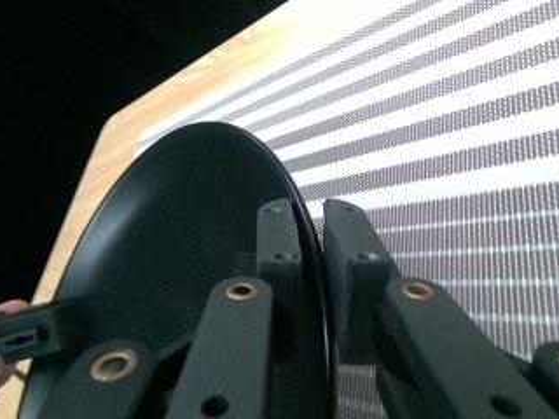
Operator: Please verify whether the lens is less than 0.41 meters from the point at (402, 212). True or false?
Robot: True.
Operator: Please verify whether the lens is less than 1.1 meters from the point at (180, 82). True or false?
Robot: True.
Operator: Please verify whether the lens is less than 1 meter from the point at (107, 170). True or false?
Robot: True.
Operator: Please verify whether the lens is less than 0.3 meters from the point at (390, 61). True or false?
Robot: True.
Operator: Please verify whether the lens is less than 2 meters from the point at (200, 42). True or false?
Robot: True.
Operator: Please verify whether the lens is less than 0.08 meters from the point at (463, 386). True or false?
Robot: True.
